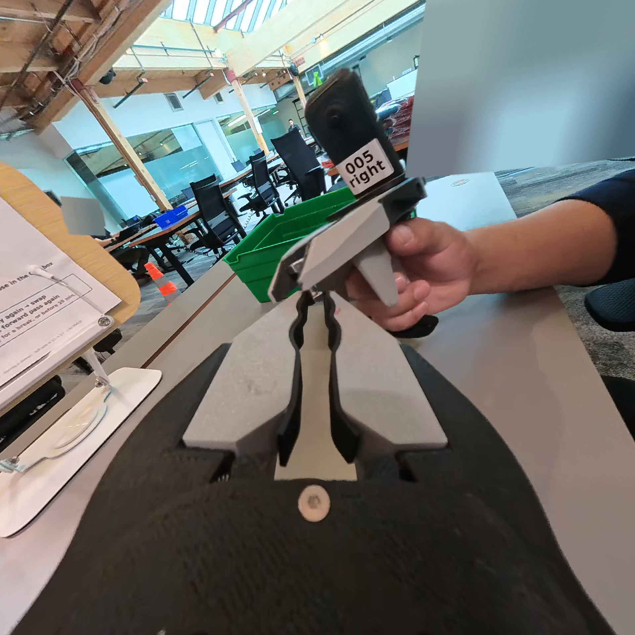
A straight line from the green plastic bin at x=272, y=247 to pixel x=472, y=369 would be 30 cm long.
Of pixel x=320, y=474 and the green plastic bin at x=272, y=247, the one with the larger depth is the green plastic bin at x=272, y=247.
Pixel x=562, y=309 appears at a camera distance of 25 cm.
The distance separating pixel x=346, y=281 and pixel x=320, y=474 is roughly 15 cm.
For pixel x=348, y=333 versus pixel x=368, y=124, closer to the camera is pixel x=348, y=333.
